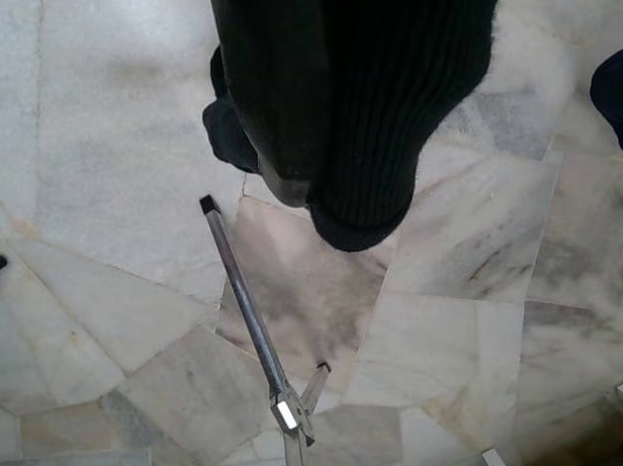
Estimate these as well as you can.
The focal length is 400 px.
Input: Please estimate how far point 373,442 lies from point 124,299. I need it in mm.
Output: ~678 mm
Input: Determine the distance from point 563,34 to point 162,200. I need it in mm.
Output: ~735 mm
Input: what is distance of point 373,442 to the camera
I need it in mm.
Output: ~986 mm
